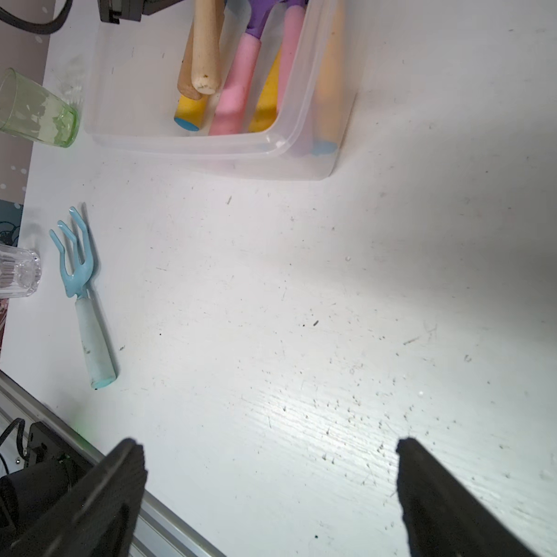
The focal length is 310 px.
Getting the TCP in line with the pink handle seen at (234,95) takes 2.6 centimetres left and 9.7 centimetres up.
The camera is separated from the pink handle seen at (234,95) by 25.8 centimetres.
